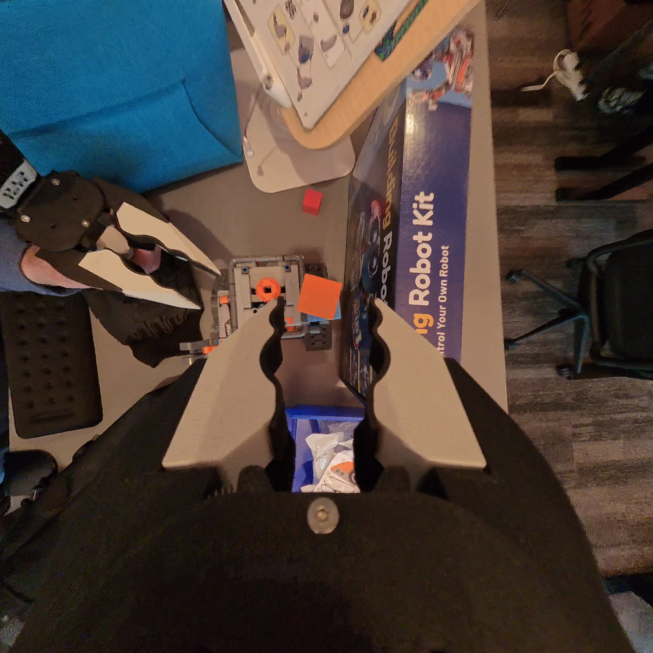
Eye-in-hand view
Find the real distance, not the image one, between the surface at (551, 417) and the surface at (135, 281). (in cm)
I'd say 204.9 cm.
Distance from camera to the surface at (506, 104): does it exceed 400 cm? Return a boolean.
false
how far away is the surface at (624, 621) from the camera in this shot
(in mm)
1557 mm, roughly.
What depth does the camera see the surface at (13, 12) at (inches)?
About 7.2 in from the camera.
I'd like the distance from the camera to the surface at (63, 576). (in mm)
Around 45 mm.
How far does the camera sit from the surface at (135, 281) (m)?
Looks like 0.250 m.
